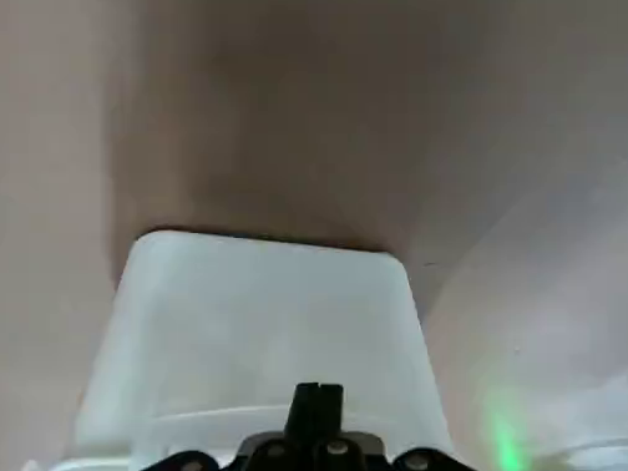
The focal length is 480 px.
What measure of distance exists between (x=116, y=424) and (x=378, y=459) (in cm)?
9.2

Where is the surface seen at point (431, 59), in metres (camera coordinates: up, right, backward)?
(0.059, 0.039, -0.158)

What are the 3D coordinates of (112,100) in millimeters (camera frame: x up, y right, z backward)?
(46, -68, -169)

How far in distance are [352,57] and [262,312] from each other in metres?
0.10

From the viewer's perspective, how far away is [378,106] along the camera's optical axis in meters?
0.17

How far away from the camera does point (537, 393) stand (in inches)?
15.96

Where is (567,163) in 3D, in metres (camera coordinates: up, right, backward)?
(0.030, 0.107, -0.196)

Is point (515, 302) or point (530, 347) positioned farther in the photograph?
point (530, 347)

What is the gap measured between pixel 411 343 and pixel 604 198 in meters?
0.11

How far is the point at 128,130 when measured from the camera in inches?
7.06

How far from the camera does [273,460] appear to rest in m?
0.10

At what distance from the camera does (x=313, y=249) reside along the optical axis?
0.23 m

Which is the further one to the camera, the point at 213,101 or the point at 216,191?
the point at 216,191

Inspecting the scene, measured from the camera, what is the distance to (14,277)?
24.8 centimetres

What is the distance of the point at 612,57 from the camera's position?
0.516ft

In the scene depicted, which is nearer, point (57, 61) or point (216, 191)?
point (57, 61)

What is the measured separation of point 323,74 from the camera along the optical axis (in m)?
0.16

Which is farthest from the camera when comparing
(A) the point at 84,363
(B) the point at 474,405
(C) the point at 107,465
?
(B) the point at 474,405

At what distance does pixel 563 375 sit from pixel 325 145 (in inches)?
12.35

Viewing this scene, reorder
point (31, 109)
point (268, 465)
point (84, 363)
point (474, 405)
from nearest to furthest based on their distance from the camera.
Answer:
point (268, 465), point (31, 109), point (84, 363), point (474, 405)

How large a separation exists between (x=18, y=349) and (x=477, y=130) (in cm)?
29.6

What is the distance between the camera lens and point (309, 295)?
20.8 cm

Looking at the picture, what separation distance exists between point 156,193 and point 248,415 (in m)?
0.10
